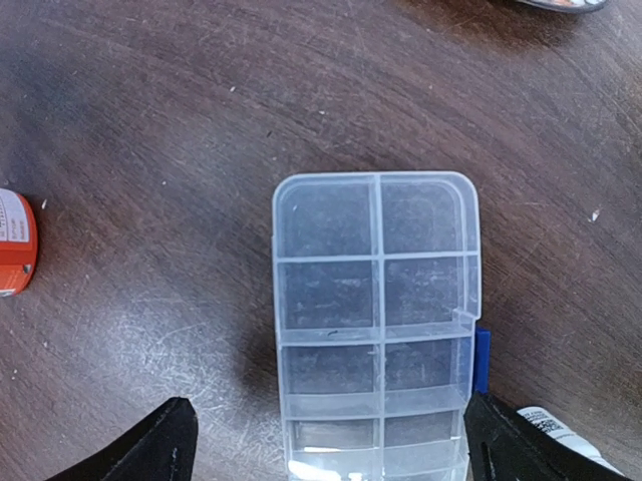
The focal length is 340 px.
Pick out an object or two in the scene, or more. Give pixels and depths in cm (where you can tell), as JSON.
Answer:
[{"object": "clear pill box", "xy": [376, 332]}, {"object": "clear plastic compartmented box", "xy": [376, 302]}, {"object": "bench", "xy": [151, 120], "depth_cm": 12.3}, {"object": "orange bottle", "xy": [15, 246]}]

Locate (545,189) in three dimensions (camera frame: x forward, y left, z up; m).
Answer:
(0.118, -0.089, 0.020)

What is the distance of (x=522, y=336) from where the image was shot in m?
0.115

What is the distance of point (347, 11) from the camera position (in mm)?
123

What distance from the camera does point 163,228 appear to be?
121 millimetres

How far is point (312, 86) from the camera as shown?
4.79 inches

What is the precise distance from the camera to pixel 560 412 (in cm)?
11.3

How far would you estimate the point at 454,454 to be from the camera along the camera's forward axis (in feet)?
0.373

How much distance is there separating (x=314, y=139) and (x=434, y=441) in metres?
0.126

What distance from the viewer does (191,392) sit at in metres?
0.118

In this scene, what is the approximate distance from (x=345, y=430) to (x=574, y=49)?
0.205m

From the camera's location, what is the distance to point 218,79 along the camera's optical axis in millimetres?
123

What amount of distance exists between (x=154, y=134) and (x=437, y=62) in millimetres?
119

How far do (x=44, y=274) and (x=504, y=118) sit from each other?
0.214 metres

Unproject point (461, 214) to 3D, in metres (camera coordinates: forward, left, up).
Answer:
(0.118, -0.050, 0.008)
